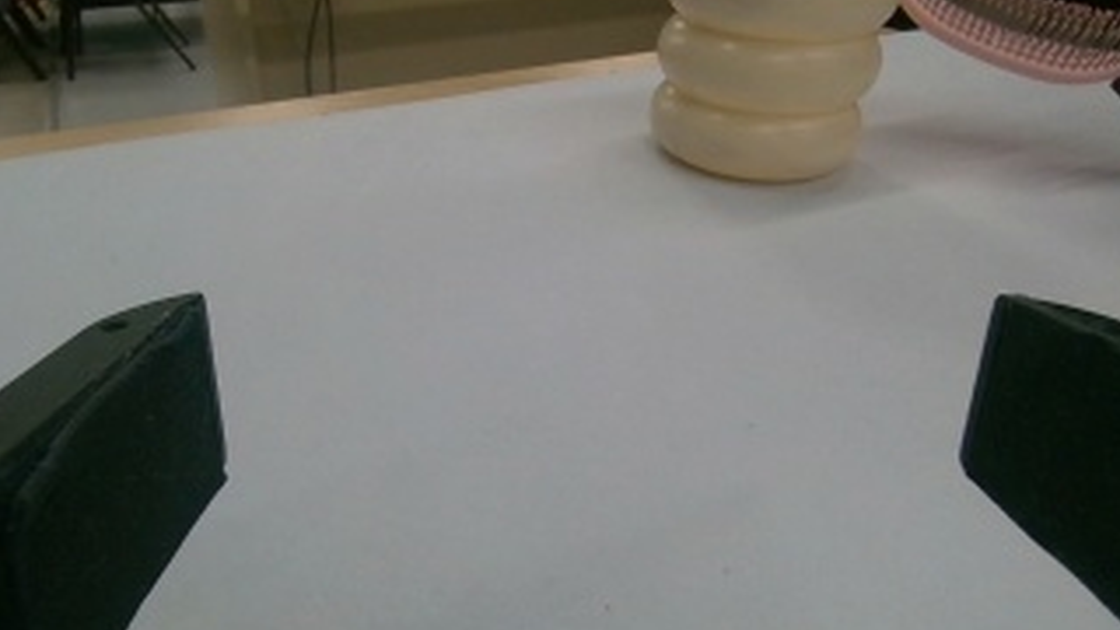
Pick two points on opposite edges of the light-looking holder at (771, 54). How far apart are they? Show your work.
True size ~ 10.1 cm
Opposite edges: (658, 44), (881, 68)
Size in the image = sqrt((881 - 658)**2 + (68 - 44)**2) = 224 px
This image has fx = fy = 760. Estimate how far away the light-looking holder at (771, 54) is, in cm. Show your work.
Distance from the camera = focal length * true size / size in the image = 760 * 10.1 / 224 = 34.3 cm
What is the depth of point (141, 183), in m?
0.356
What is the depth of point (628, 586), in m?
0.171
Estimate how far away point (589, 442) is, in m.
0.211
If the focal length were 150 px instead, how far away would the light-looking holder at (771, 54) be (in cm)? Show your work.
Distance from the camera = focal length * true size / size in the image = 150 * 10.1 / 224 = 6.8 cm
